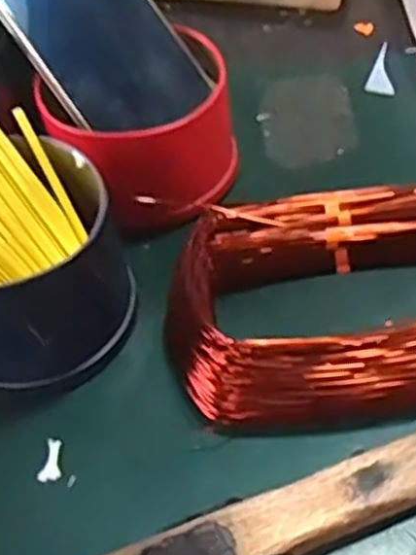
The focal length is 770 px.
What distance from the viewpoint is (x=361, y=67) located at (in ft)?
1.723

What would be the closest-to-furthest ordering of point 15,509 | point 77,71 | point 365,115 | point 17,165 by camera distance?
point 15,509, point 17,165, point 77,71, point 365,115

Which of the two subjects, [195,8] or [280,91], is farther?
[195,8]

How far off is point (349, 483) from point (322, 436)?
40 millimetres

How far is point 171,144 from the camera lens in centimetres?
41.0

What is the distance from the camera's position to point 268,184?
18.17 inches

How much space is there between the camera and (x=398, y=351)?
1.147ft

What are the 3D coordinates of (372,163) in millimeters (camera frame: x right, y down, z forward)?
(99, -68, 463)

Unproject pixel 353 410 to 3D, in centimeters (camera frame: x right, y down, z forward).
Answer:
(6.7, 6.1, 34.6)

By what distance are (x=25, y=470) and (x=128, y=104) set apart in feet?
0.656

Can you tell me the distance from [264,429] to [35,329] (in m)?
0.114

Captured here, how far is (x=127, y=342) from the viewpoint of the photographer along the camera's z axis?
386 mm

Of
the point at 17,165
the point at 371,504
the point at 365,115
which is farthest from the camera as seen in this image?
the point at 365,115

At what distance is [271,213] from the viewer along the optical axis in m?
0.402

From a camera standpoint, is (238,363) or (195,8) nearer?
(238,363)

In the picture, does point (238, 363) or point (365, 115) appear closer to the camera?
point (238, 363)

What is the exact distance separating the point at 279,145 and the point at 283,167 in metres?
0.020

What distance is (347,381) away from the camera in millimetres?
347

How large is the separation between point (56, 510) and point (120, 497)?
2.8cm

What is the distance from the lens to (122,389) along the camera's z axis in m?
0.373

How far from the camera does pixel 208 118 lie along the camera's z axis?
1.378 feet

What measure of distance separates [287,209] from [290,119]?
0.113 metres

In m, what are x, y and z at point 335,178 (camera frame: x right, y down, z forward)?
(0.076, -0.059, 0.458)
